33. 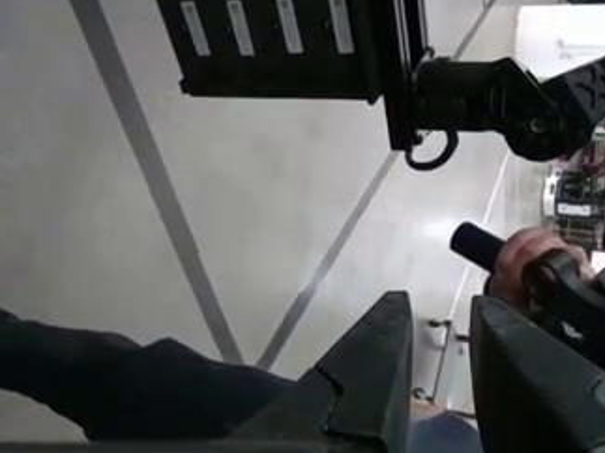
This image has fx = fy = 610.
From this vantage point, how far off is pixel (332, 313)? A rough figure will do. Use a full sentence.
Along the camera's viewing axis, pixel (332, 313) is 8 ft out.
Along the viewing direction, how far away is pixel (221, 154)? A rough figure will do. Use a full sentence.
Relative to the camera, pixel (221, 154) sits at a depth of 6 ft.
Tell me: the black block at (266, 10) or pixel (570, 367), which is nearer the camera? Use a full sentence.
Between the black block at (266, 10) and pixel (570, 367), the one closer to the camera is pixel (570, 367).
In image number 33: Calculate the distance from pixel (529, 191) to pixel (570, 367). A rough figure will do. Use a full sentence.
Measured in 3D, the distance from pixel (529, 191) to pixel (570, 367) is 19 ft.
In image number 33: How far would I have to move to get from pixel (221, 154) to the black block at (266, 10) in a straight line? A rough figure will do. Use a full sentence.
The distance of pixel (221, 154) from the black block at (266, 10) is about 4 ft.
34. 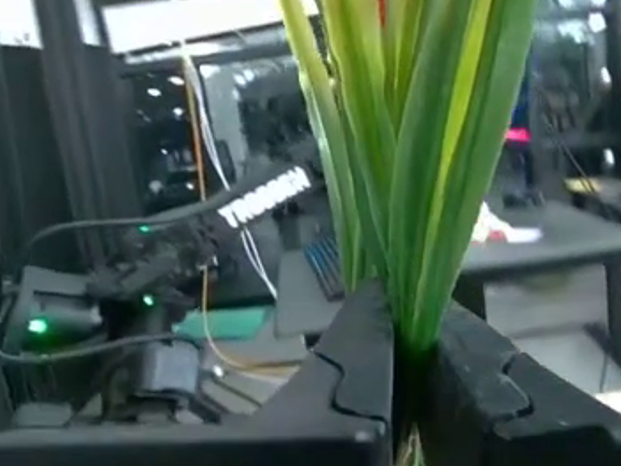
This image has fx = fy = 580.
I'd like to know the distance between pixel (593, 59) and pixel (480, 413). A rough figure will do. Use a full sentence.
Measured in 3D, the distance from pixel (593, 59) to pixel (480, 413) is 14 ft.
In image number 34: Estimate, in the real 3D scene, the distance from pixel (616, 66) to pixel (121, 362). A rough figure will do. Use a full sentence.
Going straight from pixel (616, 66) to pixel (121, 362) covers 13 ft.
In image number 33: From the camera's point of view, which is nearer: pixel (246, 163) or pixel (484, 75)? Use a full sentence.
Between pixel (246, 163) and pixel (484, 75), the one that comes first in depth is pixel (484, 75).
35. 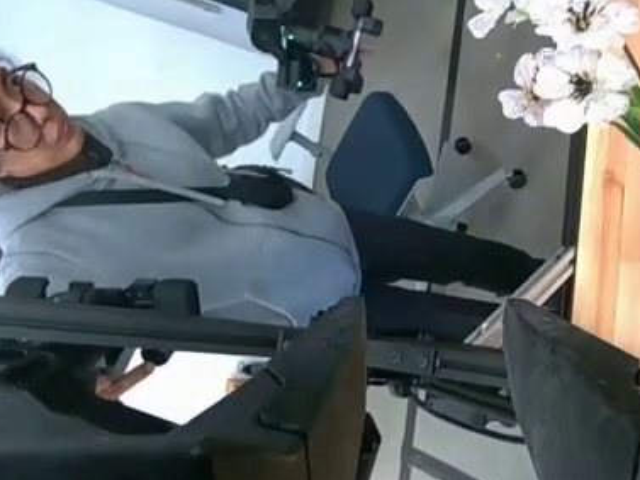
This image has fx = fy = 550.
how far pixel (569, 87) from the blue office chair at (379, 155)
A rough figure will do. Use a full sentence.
A string stretched from pixel (569, 87) to the blue office chair at (379, 155) would measure 5 ft.
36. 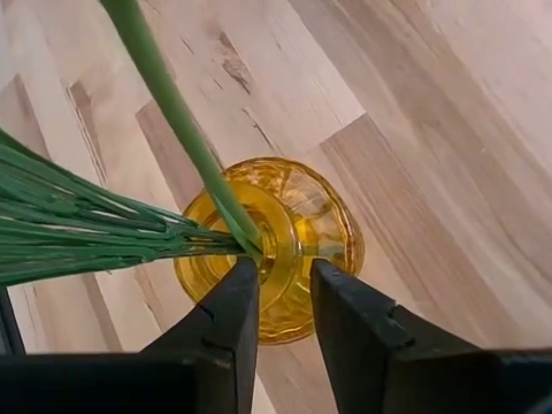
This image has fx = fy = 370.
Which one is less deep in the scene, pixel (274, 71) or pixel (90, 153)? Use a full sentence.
Of pixel (274, 71) and pixel (90, 153), the one in front from the camera's view is pixel (274, 71).
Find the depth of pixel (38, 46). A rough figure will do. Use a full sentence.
From the lens, pixel (38, 46) is about 1 ft away.
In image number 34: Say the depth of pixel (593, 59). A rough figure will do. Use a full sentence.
Pixel (593, 59) is at a depth of 12 ft.
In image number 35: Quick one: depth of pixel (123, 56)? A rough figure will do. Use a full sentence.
The distance from the camera to pixel (123, 56) comes out to 10 ft.
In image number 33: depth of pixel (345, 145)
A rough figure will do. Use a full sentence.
The distance from the camera to pixel (345, 145) is 8 ft.
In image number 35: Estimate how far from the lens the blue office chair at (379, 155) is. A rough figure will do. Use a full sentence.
The camera sees the blue office chair at (379, 155) at a depth of 6 ft.
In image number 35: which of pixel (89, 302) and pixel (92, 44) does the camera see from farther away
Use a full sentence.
In terms of distance to the camera, between pixel (89, 302) and pixel (92, 44) the larger belongs to pixel (92, 44).
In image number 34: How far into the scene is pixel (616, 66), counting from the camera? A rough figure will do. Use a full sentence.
The distance from the camera to pixel (616, 66) comes out to 12 ft.
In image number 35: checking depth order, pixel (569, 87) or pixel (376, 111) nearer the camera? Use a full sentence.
Comparing pixel (569, 87) and pixel (376, 111), the smaller distance from the camera belongs to pixel (569, 87).
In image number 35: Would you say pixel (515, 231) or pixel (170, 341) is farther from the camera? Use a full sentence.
Of pixel (515, 231) and pixel (170, 341), the camera is farther from pixel (515, 231).
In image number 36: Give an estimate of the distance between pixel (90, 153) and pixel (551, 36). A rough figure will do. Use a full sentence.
Going straight from pixel (90, 153) to pixel (551, 36) covers 1 ft.
